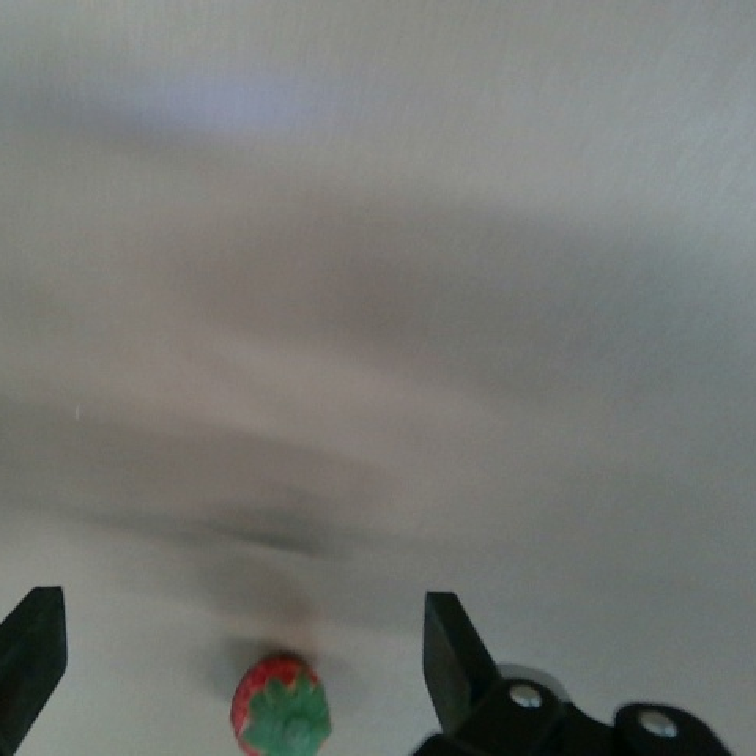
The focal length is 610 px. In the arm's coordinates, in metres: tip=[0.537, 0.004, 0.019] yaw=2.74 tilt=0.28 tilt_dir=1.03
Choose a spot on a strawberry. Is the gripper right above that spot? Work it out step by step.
Strawberry: at (277, 707)
Where the gripper would land: (257, 547)
Error right in the picture: about 0.007 m
Error up in the picture: about -0.047 m
Picture right, in the arm's axes = (cos(yaw), sin(yaw)) = (cos(2.74), sin(2.74)) = (-0.920, 0.391)
Picture up, in the arm's axes = (-sin(yaw), cos(yaw)) = (-0.391, -0.920)
Move = error right * picture right + error up * picture up = 0.007 * (-0.920, 0.391) + (-0.047) * (-0.391, -0.920) = (0.012, 0.046) m
Goal = tip + move = (0.537, 0.004) + (0.012, 0.046) = (0.549, 0.050) m
Distance to move = sqrt(0.012^2 + 0.046^2) = 0.048 m
Lined up (within 0.02 m)? 0.048 >= 0.02, so no
